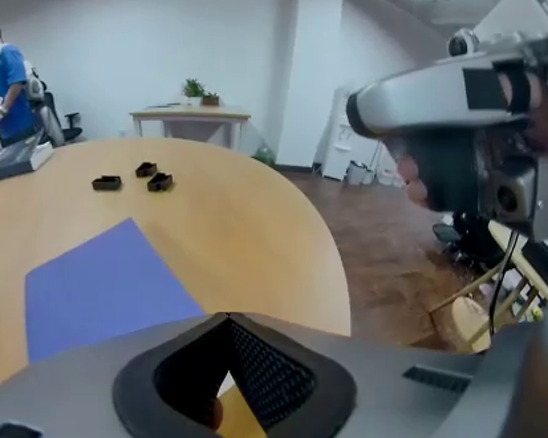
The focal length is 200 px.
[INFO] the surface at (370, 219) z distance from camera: 2.09 meters
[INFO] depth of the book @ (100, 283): 0.15 meters
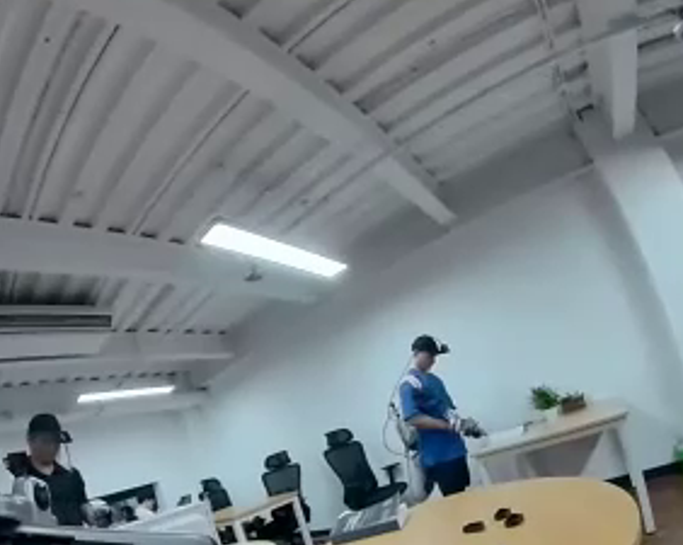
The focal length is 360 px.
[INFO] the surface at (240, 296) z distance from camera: 4.33 meters
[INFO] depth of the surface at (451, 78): 2.38 meters
